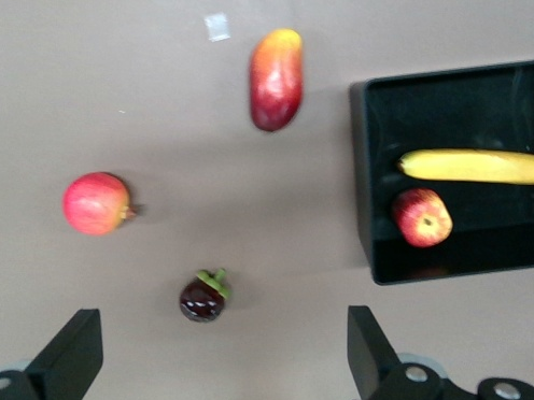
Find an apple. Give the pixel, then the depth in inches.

x=422, y=217, 20.0 inches

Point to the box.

x=465, y=100

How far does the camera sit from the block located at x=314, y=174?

I can't spot any block.

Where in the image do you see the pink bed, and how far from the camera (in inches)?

The camera can't see the pink bed from here.

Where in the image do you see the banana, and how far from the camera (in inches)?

x=487, y=166, 20.3 inches

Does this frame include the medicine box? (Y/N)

N

